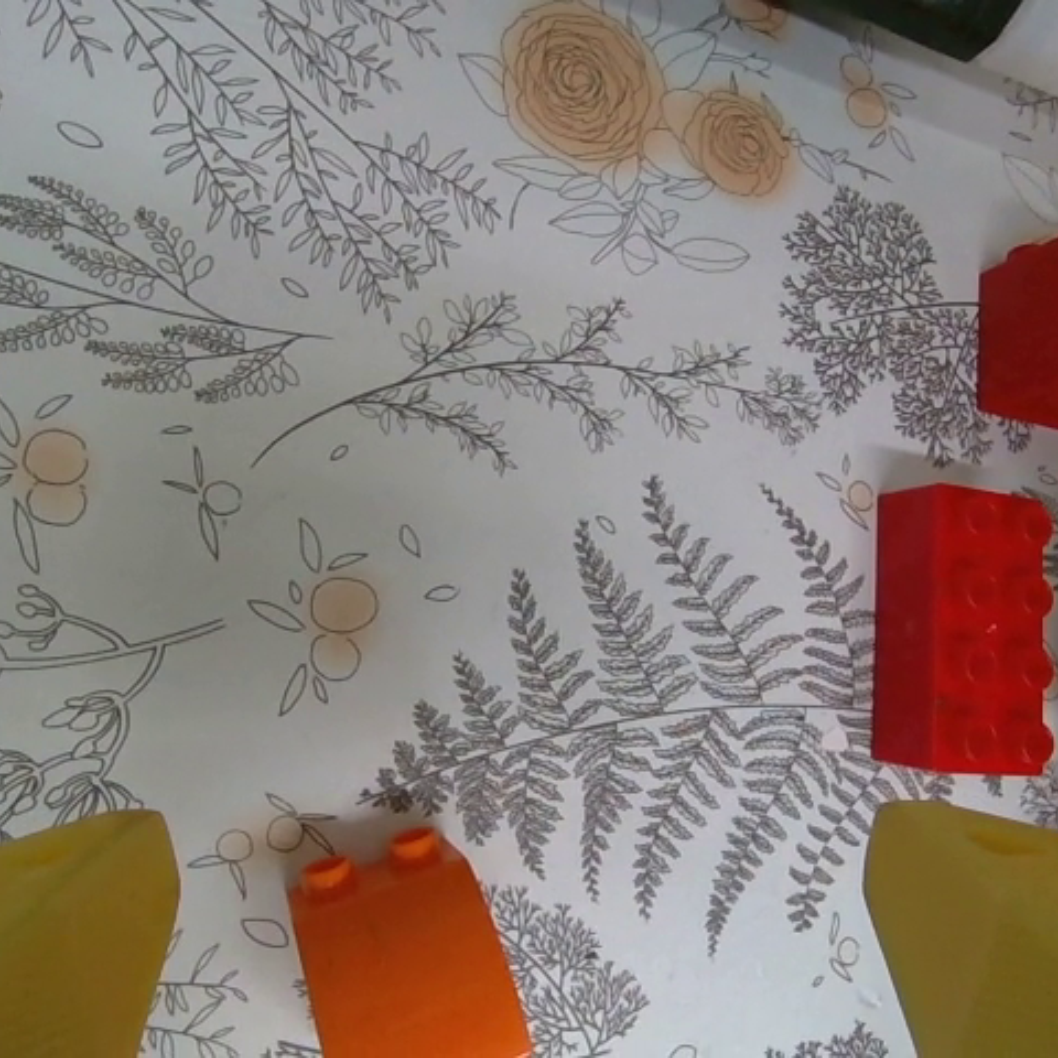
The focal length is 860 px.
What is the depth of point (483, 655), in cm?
17.4
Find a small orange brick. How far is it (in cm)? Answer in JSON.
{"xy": [406, 948], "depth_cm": 13.9}
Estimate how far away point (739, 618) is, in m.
0.193
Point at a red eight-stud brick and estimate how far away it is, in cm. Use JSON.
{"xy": [964, 629], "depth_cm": 18.9}
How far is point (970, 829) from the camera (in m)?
0.081
